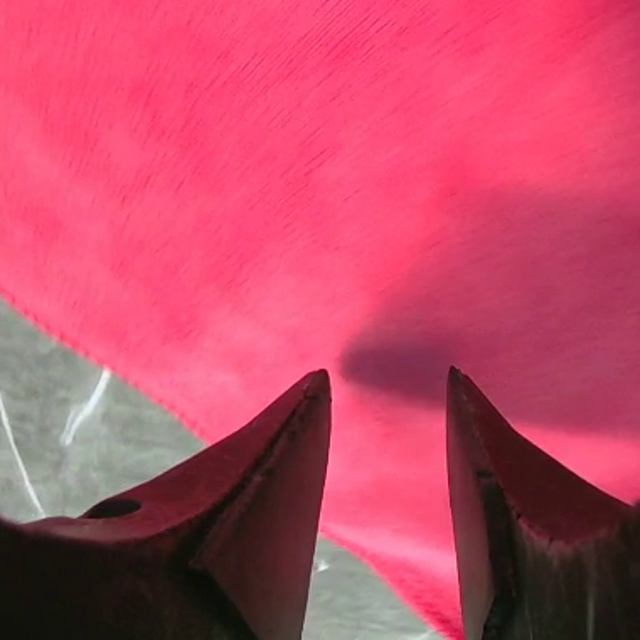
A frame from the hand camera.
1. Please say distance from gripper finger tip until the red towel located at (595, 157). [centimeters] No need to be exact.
About 7 cm
